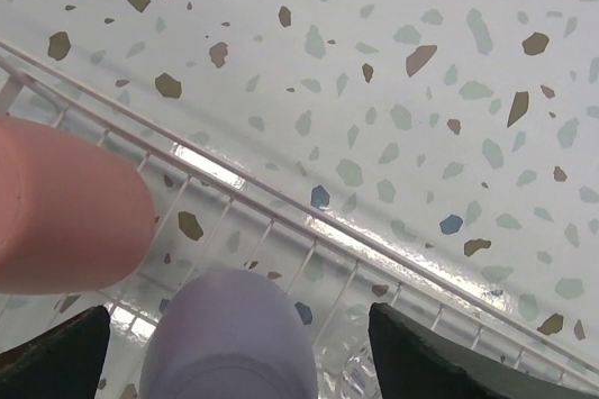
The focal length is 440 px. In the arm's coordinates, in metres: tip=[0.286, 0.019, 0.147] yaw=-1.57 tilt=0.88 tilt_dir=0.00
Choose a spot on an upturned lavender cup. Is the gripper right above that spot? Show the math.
Upturned lavender cup: pixel (226, 389)
Where the gripper would land: (240, 311)
Gap right in the picture ≈ -0.004 m
Gap up in the picture ≈ -0.021 m
Picture right, in the arm's axes = (cos(yaw), sin(yaw)) = (cos(-1.57), sin(-1.57)) = (0.001, -1.000)
Picture up, in the arm's axes = (-sin(yaw), cos(yaw)) = (1.000, 0.001)
Move = gap right × picture right + gap up × picture up = -0.004 × (0.001, -1.000) + (-0.021) × (1.000, 0.001) = (-0.021, 0.004) m
Target = tip + move = (0.286, 0.019) + (-0.021, 0.004) = (0.265, 0.023) m
Distance to move = √((-0.021)² + 0.004²) = 0.021 m
Lined up (within 0.02 m)? 0.021 ≥ 0.02, so no
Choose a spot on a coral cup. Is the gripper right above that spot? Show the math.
Coral cup: pixel (11, 203)
Where the gripper would land: (240, 311)
Gap right in the picture ≈ -0.069 m
Gap up in the picture ≈ 0.034 m
Picture right, in the arm's axes = (cos(yaw), sin(yaw)) = (cos(-1.57), sin(-1.57)) = (0.001, -1.000)
Picture up, in the arm's axes = (-sin(yaw), cos(yaw)) = (1.000, 0.001)
Move = gap right × picture right + gap up × picture up = -0.069 × (0.001, -1.000) + 0.034 × (1.000, 0.001) = (0.034, 0.069) m
Target = tip + move = (0.286, 0.019) + (0.034, 0.069) = (0.320, 0.088) m
Distance to move = √(0.034² + 0.069²) = 0.077 m
Lined up (within 0.02 m)? 0.077 ≥ 0.02, so no
